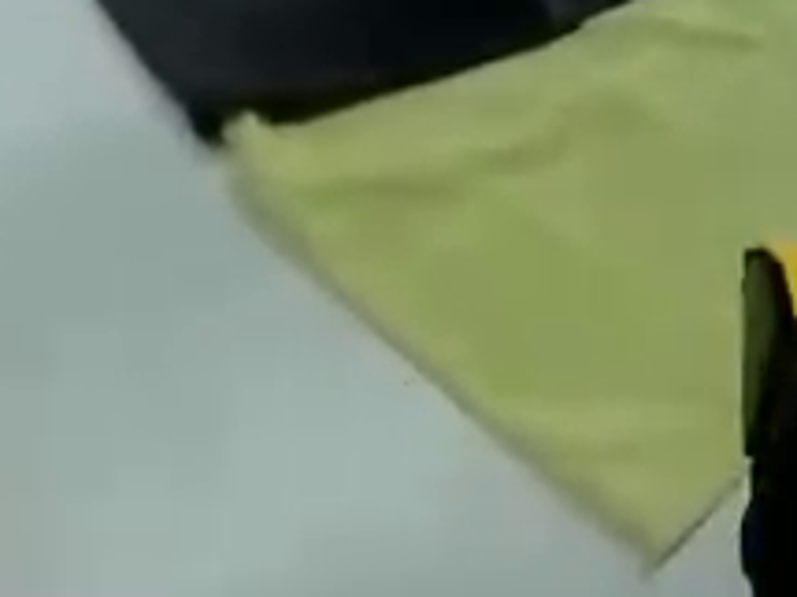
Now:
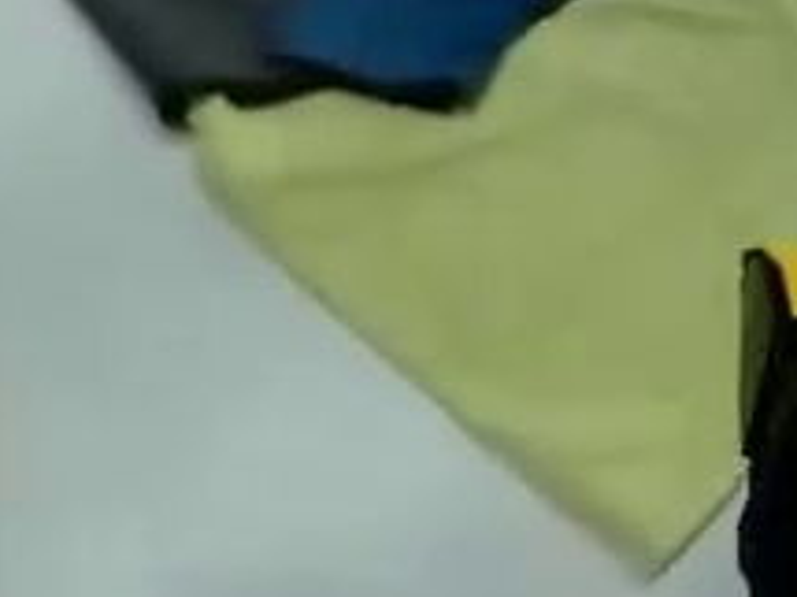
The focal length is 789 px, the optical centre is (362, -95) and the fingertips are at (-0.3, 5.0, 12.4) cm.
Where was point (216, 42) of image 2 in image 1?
[249, 60]
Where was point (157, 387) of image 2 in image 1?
[189, 389]
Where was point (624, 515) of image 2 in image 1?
[629, 515]
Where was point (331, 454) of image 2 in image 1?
[355, 453]
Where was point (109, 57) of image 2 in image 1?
[145, 75]
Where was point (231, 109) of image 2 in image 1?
[264, 125]
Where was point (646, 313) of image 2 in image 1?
[657, 319]
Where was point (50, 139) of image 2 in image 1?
[85, 154]
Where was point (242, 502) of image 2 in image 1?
[268, 499]
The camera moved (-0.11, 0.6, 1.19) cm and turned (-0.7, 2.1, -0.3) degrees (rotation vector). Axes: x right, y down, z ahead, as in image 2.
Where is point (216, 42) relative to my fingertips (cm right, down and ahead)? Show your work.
Match in image 1: (249, 60)
Lens distortion: small
With the camera's turn undone = (249, 60) rotated by (0.7, -2.1, 0.3) degrees = (219, 50)
Disparity in y = 50 − 42 = 8 px, too small to triangulate
Depth ≈ 31.9 cm
Right of the camera ≈ -6.0 cm
Down from the camera ≈ 5.7 cm
Offset = (right, down, depth) − fingertips = (-6.0, 5.7, 31.9) − (-0.3, 5.0, 12.4) = (-5.7, 0.7, 19.5) cm
Would closing now pinch that exact spot? no
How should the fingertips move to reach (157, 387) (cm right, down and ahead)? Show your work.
Match in image 1: (189, 389)
Lens distortion: too large to triangulate
Depth ≈ 19.5 cm
Right of the camera ≈ -6.0 cm
Down from the camera ≈ 14.2 cm
Offset = (right, down, depth) − fingertips = (-6.0, 14.2, 19.5) − (-0.3, 5.0, 12.4) = (-5.7, 9.2, 7.1) cm
Would closing now pinch that exact spot? no
